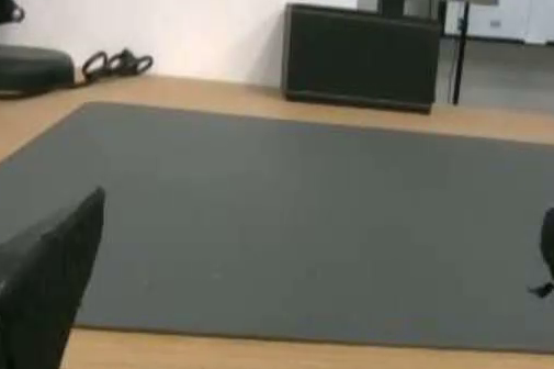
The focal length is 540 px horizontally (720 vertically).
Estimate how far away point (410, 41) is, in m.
0.728
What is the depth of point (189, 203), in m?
0.371
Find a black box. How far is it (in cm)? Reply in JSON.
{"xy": [358, 58], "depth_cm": 73.1}
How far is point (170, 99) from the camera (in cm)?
68.6
